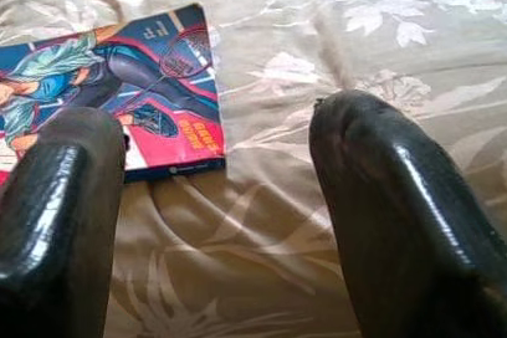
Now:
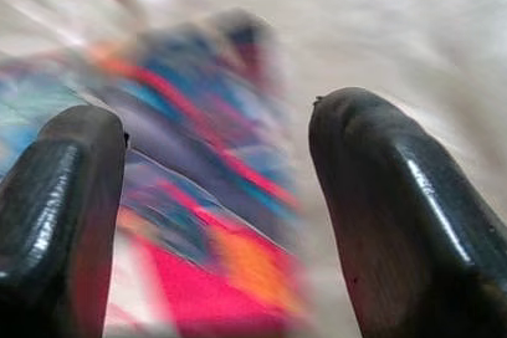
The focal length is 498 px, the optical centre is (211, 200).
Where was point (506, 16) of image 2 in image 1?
[357, 9]
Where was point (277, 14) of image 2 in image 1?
[217, 11]
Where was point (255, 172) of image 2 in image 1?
[202, 90]
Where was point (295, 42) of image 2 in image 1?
[228, 27]
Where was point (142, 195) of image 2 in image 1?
[135, 106]
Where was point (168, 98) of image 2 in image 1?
[148, 56]
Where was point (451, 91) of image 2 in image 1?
[322, 49]
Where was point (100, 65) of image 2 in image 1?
[103, 41]
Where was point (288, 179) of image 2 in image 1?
[223, 96]
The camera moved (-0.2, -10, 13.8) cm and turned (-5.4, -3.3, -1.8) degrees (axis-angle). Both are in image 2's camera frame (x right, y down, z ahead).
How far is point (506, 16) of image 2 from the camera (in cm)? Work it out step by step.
Same point in image 1: (357, 9)
Lens distortion: small
With the camera's turn undone = (357, 9) rotated by (5.4, 3.3, 1.8) degrees = (403, -46)
Disparity in x = 403 − 506 = -103 px
Pixels from centre = 403 − 211 = 192 px
Depth = (focal length × move right − pixels from centre × move ahead) / disparity = (498 × (-0.2) − 192 × 13.8) / (-103) = (-99.6 − 2649.6) / (-103) = -2749.2 / (-103) = 26.7 cm
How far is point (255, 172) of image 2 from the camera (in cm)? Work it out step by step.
Same point in image 1: (202, 90)
Lens distortion: small
With the camera's turn undone = (202, 90) rotated by (5.4, 3.3, 1.8) degrees = (235, 40)
Disparity in y = 40 − 172 = -132 px
Pixels from centre = 40 − 200 = -160 px
Depth = (focal length × move down − pixels from centre × move ahead) / disparity = (498 × (-10) − (-160) × 13.8) / (-132) = (-4980 − (-2208)) / (-132) = -2772 / (-132) = 21.0 cm
